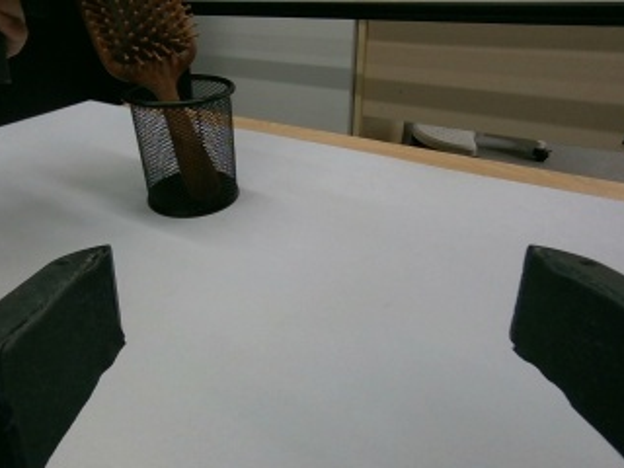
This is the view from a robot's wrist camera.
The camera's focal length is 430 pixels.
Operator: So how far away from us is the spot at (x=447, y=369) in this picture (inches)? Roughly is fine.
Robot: 9 inches
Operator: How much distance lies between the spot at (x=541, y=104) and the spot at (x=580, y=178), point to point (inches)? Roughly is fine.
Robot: 39 inches
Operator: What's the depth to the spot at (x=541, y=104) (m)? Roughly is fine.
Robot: 1.30 meters
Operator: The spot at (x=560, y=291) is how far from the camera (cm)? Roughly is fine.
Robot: 8 centimeters
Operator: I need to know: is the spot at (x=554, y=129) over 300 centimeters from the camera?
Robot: no
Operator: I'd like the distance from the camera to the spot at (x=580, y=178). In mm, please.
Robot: 458 millimeters
